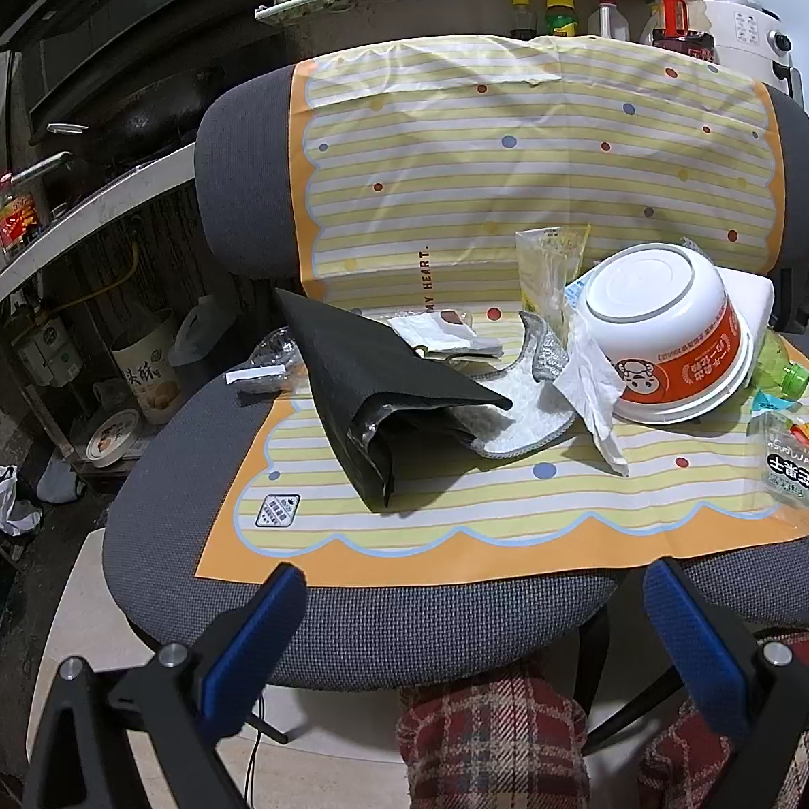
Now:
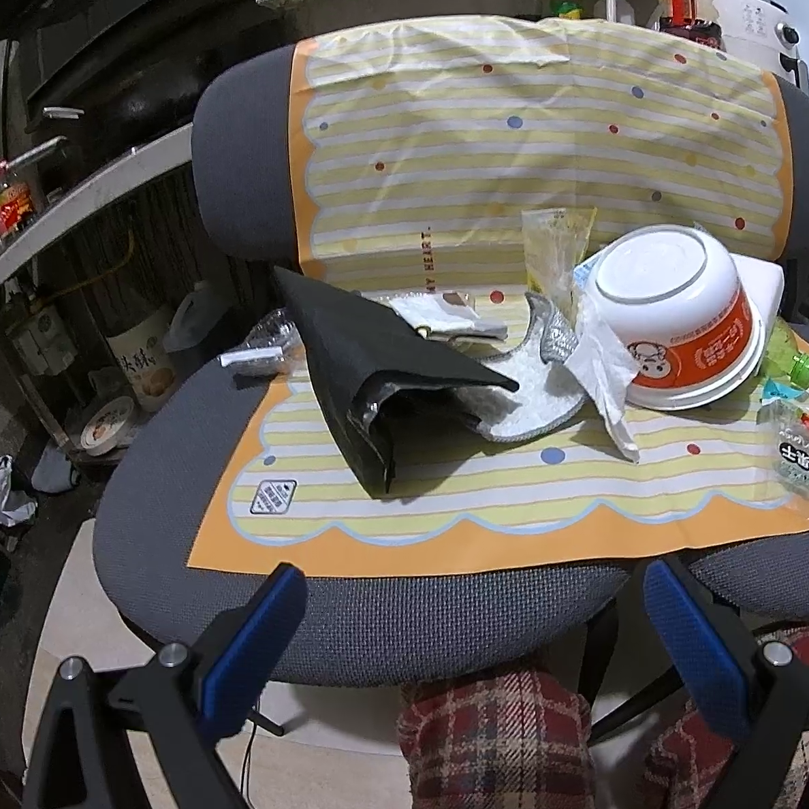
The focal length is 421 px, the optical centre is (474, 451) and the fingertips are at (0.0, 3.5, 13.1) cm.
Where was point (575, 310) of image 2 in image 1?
[566, 328]
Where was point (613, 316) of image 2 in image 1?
[603, 335]
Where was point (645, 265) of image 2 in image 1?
[634, 283]
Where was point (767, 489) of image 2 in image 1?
[754, 500]
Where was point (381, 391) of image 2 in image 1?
[378, 412]
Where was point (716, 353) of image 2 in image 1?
[703, 368]
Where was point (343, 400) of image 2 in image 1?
[343, 418]
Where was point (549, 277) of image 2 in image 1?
[542, 296]
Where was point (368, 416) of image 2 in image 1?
[367, 435]
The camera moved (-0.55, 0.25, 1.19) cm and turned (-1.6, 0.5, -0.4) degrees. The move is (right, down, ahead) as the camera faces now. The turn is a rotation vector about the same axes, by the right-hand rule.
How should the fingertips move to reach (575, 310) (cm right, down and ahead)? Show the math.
In image 1: (566, 328)
Lens distortion: too large to triangulate
Depth by eye ≈ 26.9 cm
Right of the camera ≈ 6.9 cm
Down from the camera ≈ -9.6 cm
From the fingertips = (right, down, depth) - fingertips = (6.9, -9.6, 26.9) - (0.0, 3.5, 13.1) = (6.9, -13.1, 13.8) cm
Between the fingers? no
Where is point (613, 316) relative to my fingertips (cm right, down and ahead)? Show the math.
In image 1: (603, 335)
Lens distortion: too large to triangulate
Depth by eye ≈ 25.4 cm
Right of the camera ≈ 9.0 cm
Down from the camera ≈ -8.8 cm
From the fingertips = (right, down, depth) - fingertips = (9.0, -8.8, 25.4) - (0.0, 3.5, 13.1) = (9.0, -12.3, 12.3) cm
Between the fingers? no
